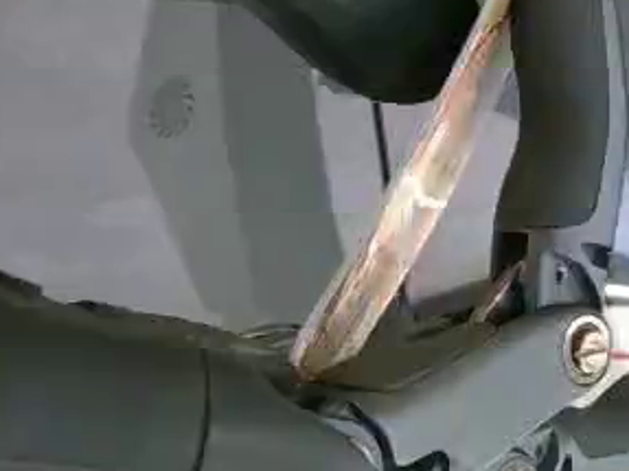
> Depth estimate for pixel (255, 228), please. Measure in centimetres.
132.7 cm
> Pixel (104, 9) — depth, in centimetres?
217.5 cm
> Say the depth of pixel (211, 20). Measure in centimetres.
139.8 cm
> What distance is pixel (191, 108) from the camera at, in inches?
54.9 in
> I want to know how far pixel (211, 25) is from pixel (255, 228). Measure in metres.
0.310 m
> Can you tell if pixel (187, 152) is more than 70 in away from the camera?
Nope
